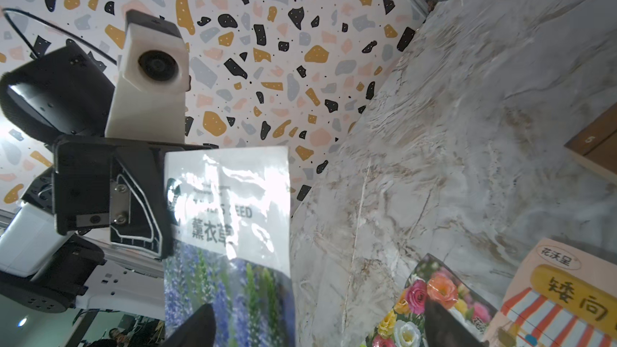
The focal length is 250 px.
the flower packet at (226, 269) L/R of the gripper = left
the flower packet at (226, 269) forward distance from tips along the gripper's axis (cm) = 1.3
fingers-to-flower packet at (226, 269) vertical offset, tool frame (cm; positive means down) = -0.9
